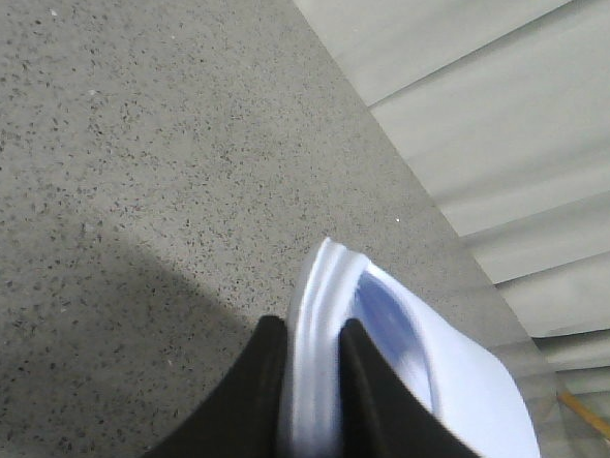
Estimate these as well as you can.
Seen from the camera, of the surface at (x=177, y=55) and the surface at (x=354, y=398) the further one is the surface at (x=177, y=55).
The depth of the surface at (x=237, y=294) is 12.5 inches.
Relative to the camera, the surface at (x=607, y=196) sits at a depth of 25.6 inches.
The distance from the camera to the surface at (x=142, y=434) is 9.5 inches.
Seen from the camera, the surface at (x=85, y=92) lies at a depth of 10.5 inches.
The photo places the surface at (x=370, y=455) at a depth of 2.7 inches.
